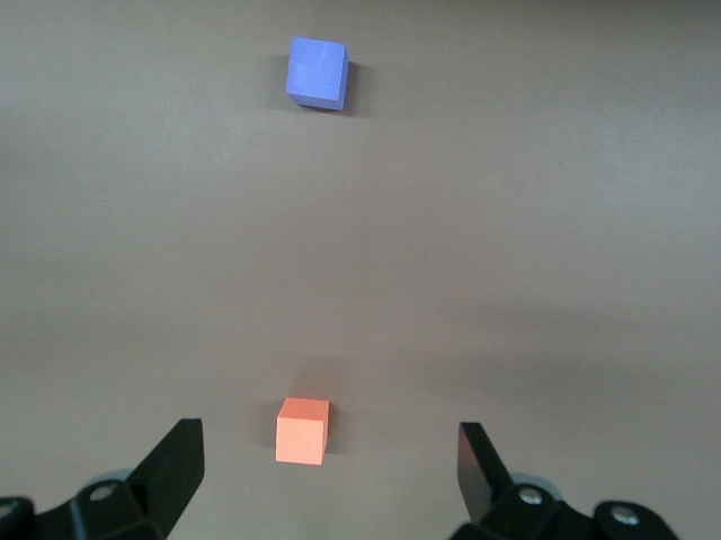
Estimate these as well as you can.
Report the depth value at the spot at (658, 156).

21.3 inches

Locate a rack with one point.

Rack not found

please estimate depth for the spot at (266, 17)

20.8 inches

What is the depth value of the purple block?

19.0 inches

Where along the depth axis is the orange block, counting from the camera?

21.9 inches

